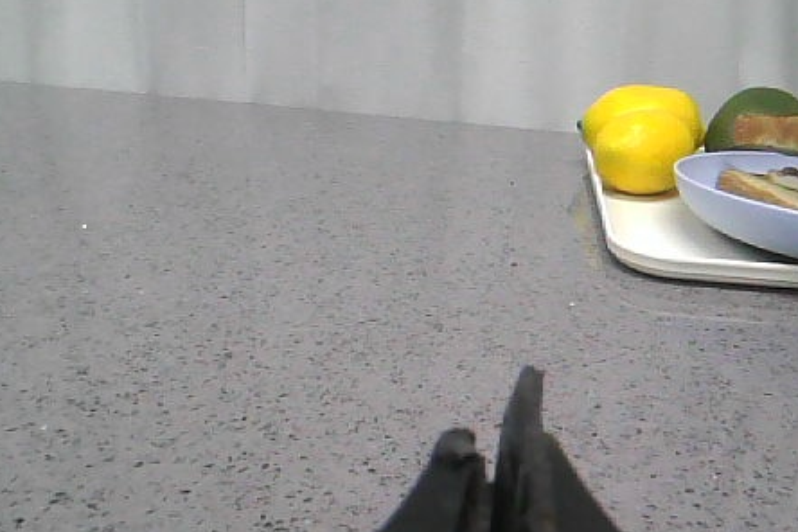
If this photo were rotated 90 degrees clockwise, would the lemon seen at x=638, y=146 end up nearer the top or bottom?

Bottom.

Would cropping away the right half of the photo leave the lemon in it?

No.

To push the white tray seen at x=655, y=234 off the nearer of the photo's left and right edges, which side of it do I poke, left or right?

Left.

